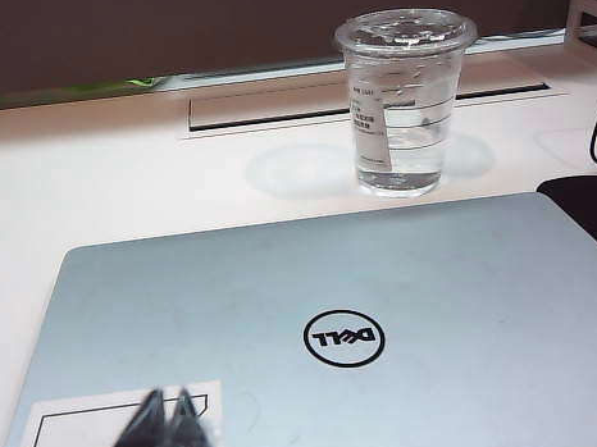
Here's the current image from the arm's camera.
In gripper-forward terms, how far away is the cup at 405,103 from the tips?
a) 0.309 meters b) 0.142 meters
a
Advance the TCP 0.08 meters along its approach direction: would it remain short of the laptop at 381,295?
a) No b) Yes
b
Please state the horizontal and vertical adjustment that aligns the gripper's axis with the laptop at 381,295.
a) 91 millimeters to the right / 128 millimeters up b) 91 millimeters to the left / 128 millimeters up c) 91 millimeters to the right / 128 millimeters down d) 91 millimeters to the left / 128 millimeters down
c
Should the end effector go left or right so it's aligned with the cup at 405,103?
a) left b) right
b
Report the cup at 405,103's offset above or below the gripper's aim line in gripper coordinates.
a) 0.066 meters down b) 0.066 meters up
a
